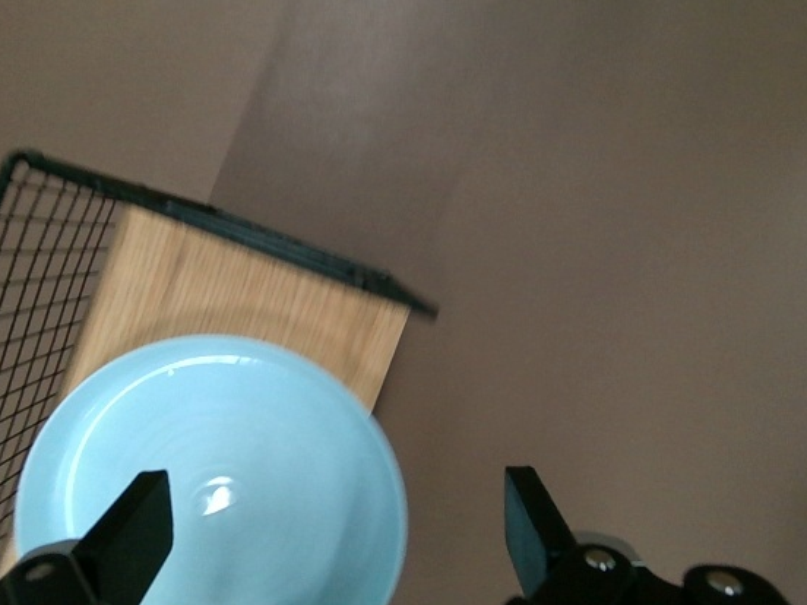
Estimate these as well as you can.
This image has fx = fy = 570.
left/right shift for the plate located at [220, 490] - Left by 2.4 inches
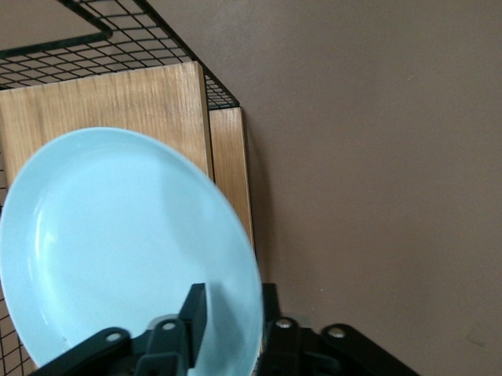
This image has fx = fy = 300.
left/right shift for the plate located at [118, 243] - Left by 2.8 inches
